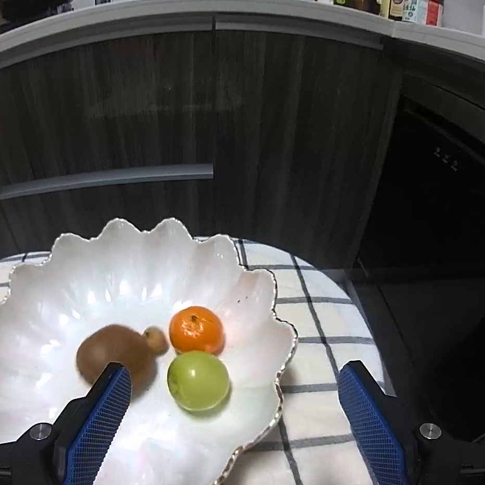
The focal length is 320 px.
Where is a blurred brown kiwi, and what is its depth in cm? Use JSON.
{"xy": [113, 350], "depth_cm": 23.7}
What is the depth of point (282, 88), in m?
0.579
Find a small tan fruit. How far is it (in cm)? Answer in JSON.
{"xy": [155, 338], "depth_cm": 27.5}
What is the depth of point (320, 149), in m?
0.684
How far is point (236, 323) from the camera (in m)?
0.297
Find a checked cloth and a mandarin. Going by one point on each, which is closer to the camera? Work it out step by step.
Checked cloth: at (323, 441), depth ≈ 23.8 cm
Mandarin: at (197, 330), depth ≈ 26.8 cm
Depths: 23.8 < 26.8
Answer: checked cloth
